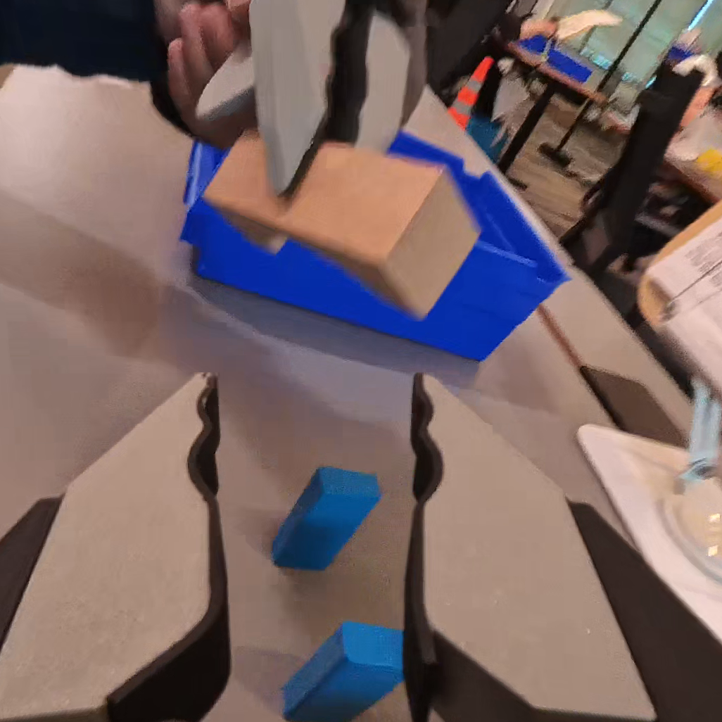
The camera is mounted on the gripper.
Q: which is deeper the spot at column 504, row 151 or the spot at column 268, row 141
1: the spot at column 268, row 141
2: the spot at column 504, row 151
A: 2
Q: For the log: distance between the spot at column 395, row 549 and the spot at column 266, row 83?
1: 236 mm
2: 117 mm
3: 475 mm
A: 1
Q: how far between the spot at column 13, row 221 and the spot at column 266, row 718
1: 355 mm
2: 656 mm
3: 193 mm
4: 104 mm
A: 1
